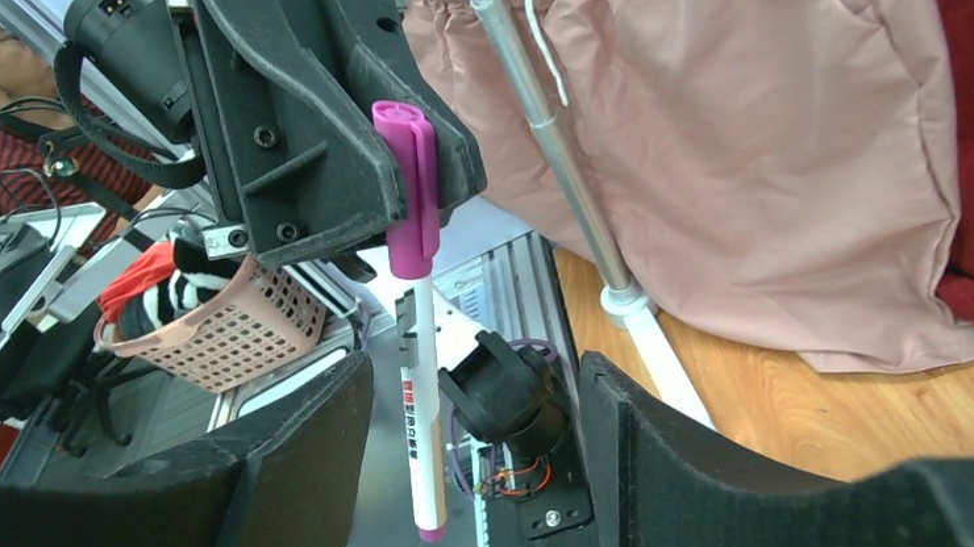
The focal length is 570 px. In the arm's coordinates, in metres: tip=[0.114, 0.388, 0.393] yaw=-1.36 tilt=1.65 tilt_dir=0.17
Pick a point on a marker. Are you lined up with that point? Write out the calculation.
Marker: at (413, 374)
Spot straight below the gripper: (475, 364)
Error right in the image ≈ -0.019 m
Error up in the image ≈ 0.002 m
Image right, in the arm's axes = (cos(yaw), sin(yaw)) = (cos(-1.36), sin(-1.36)) = (0.209, -0.978)
Image up, in the arm's axes = (-sin(yaw), cos(yaw)) = (0.978, 0.209)
Move = error right * image right + error up * image up = -0.019 * (0.209, -0.978) + 0.002 * (0.978, 0.209) = (-0.002, 0.019) m
New position = tip + move = (0.114, 0.388) + (-0.002, 0.019) = (0.112, 0.407) m
Distance to move = sqrt((-0.002)^2 + 0.019^2) = 0.019 m
Lined up (within 0.02 m)? 0.019 < 0.02, so yes
